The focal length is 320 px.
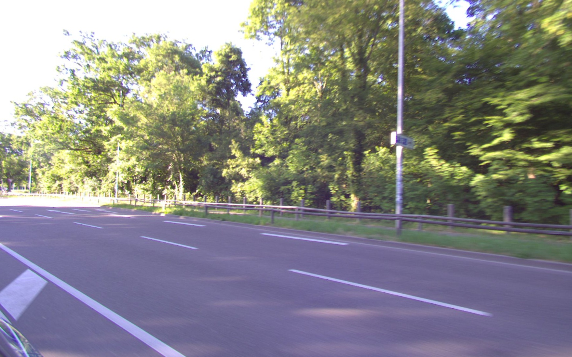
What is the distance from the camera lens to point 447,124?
1148 centimetres

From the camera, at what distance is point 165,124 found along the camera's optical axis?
2580 centimetres

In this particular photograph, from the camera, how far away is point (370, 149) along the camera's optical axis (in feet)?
48.6

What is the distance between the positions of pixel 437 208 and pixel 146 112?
2275 centimetres

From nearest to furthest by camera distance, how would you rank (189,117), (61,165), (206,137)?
1. (189,117)
2. (206,137)
3. (61,165)

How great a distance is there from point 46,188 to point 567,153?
63.0 meters

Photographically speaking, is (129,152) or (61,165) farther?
(61,165)

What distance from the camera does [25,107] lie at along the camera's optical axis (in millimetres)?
53481

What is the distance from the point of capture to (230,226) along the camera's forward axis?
12546 mm

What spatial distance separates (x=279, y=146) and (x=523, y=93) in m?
18.0

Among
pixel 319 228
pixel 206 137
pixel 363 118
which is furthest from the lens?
pixel 206 137

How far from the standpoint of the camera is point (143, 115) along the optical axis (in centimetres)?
2759

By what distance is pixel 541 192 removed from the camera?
10.2 meters

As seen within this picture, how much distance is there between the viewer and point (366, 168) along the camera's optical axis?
17.3 meters

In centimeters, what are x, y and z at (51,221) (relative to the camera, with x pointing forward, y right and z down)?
(1381, -1025, 182)

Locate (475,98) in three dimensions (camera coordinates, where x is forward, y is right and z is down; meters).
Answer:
(11.85, 6.77, -2.79)

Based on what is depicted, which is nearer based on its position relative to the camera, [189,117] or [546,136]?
[546,136]

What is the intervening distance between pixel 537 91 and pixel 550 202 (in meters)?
3.22

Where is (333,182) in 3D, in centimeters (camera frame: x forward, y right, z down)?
(1782, 260, 19)

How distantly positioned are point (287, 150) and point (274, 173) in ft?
15.6

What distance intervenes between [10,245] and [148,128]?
19332 mm

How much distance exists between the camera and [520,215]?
10.9 meters

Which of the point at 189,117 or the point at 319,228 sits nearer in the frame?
the point at 319,228
